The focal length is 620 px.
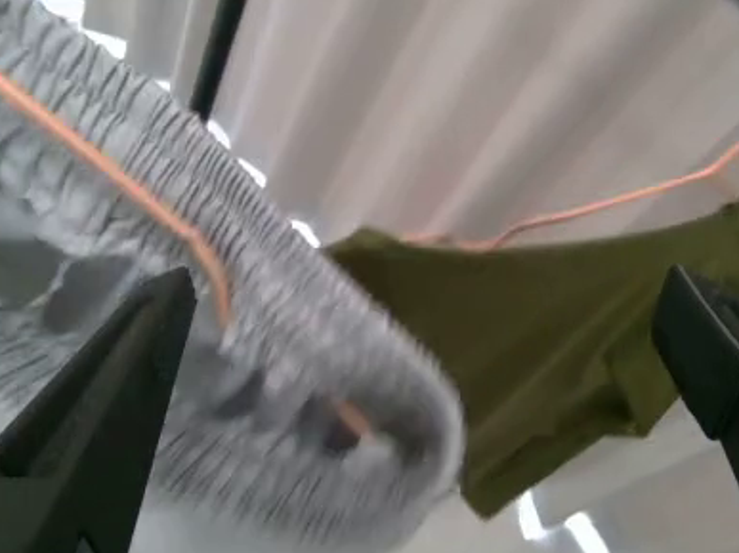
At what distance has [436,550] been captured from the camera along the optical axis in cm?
128.3

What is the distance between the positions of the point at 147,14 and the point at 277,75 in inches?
16.81

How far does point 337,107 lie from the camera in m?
1.316

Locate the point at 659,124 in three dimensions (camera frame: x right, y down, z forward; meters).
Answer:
(0.446, -0.233, 0.945)

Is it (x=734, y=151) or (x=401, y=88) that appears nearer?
(x=734, y=151)

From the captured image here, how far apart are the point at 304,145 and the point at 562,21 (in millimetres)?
628

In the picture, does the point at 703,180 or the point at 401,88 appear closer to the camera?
the point at 703,180

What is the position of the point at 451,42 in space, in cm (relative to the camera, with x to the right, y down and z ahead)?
(14.5, -41.4, 110.5)

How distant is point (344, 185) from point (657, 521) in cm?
99.6

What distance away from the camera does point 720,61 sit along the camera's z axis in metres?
0.862

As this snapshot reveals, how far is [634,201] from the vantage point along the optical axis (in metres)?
1.009

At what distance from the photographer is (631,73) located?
0.941 metres

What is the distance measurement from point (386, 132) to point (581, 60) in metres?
0.428

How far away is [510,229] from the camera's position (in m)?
1.123

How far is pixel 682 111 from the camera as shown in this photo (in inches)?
36.15

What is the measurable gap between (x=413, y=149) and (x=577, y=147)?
33.9 centimetres

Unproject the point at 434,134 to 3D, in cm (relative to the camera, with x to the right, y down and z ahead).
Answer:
(12.6, -27.5, 120.7)

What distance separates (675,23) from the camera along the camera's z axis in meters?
0.879

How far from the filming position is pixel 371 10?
1.155 m

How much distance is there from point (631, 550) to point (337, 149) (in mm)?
1118
